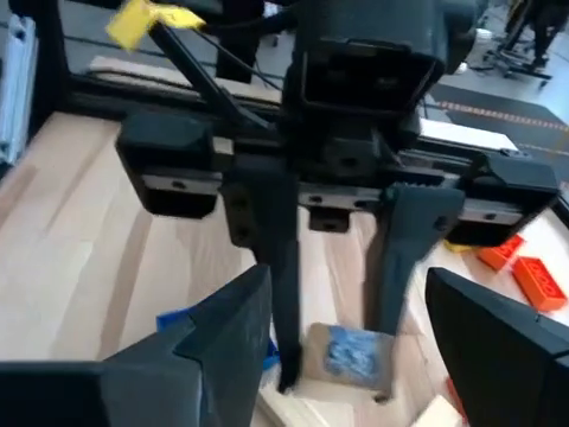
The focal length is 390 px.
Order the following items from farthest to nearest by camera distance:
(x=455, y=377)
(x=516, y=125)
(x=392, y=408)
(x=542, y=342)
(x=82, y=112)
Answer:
(x=516, y=125) → (x=82, y=112) → (x=392, y=408) → (x=455, y=377) → (x=542, y=342)

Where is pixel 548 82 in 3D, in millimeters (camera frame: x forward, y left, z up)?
(4323, -3163, 1574)

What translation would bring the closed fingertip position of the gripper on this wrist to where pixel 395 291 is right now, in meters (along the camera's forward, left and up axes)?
(0.036, -0.022, -0.011)

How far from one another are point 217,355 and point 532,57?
551.2 centimetres

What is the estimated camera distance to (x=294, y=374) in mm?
135

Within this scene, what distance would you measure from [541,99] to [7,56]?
4.990 metres

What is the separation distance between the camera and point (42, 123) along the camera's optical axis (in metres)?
0.472

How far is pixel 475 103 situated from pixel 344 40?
3982mm

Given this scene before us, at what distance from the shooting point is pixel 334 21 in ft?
0.406

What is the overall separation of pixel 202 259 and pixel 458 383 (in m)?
0.312

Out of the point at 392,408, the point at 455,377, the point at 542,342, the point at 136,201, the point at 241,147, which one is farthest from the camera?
the point at 136,201

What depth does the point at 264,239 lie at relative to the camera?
150 mm

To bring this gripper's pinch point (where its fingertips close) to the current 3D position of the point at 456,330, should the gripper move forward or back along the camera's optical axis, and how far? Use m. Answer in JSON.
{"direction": "back", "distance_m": 0.024}

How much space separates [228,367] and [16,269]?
0.330 metres

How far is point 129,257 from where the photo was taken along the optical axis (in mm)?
359

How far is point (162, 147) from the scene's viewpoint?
0.152 metres

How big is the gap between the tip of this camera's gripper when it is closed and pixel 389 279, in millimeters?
43

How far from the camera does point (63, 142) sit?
0.459 m

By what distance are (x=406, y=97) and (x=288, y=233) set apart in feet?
0.226

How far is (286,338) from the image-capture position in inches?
5.43

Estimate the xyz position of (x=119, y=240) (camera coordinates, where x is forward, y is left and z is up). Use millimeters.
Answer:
(372, 152, -25)

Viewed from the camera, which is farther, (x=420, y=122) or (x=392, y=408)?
(x=392, y=408)

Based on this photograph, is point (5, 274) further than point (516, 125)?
No

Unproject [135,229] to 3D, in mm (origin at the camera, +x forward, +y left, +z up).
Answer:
(384, 142, -15)

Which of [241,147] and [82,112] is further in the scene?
[82,112]

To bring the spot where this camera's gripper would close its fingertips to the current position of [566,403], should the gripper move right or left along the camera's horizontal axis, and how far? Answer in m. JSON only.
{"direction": "right", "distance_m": 0.020}

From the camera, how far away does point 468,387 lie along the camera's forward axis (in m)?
0.079
